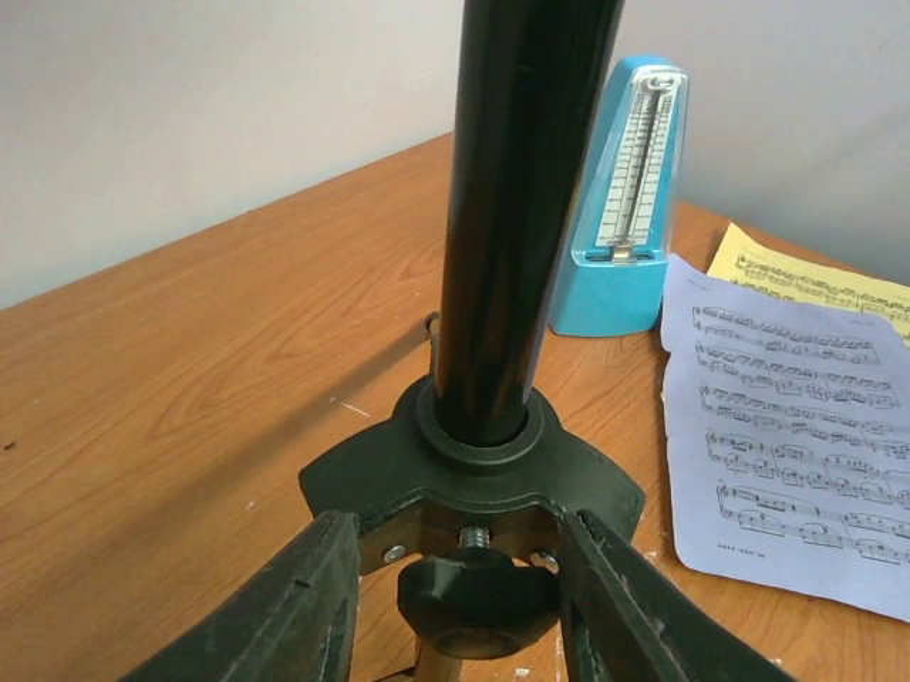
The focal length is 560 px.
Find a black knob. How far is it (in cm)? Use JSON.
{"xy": [475, 604], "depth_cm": 8.9}
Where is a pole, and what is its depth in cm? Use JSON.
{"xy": [535, 56], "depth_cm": 6.3}
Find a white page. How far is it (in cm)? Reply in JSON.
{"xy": [788, 394], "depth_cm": 42.2}
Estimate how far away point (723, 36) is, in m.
0.589
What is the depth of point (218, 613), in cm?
6.0
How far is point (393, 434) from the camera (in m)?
0.113
